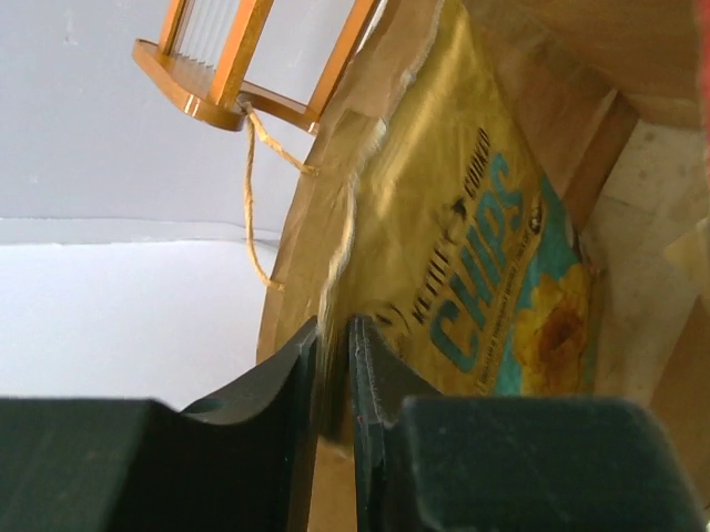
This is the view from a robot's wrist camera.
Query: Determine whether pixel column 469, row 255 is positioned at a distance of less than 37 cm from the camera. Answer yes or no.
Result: yes
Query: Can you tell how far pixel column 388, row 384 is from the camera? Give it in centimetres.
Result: Somewhere near 8.6 cm.
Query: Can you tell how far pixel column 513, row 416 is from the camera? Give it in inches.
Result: About 1.3 in from the camera.
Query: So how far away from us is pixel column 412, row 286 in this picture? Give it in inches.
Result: Looks like 6.1 in.
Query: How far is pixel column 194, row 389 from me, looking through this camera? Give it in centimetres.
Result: 34.6 cm.
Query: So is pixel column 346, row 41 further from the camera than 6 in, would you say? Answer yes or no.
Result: yes
